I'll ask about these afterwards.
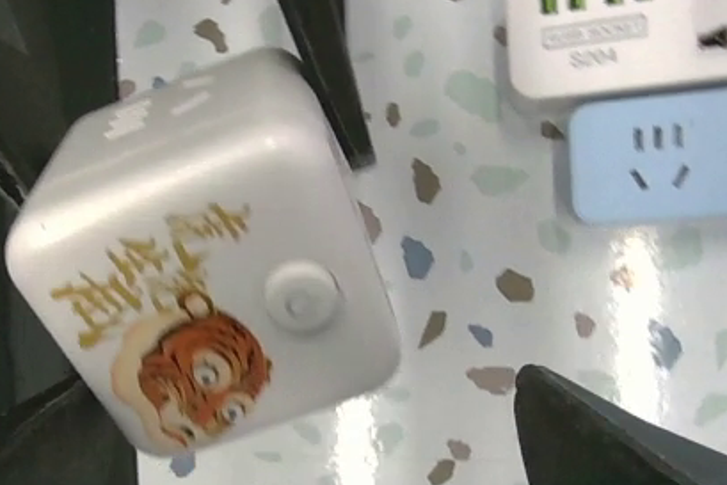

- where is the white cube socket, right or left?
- left
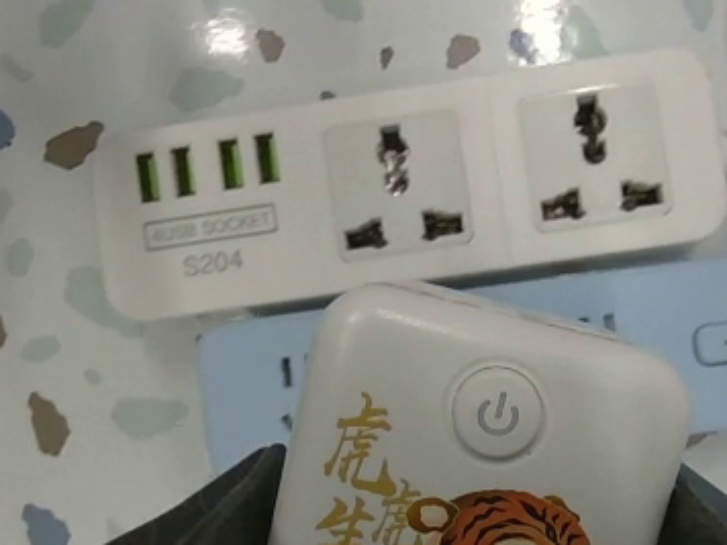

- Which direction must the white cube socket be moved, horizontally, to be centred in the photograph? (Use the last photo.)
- left
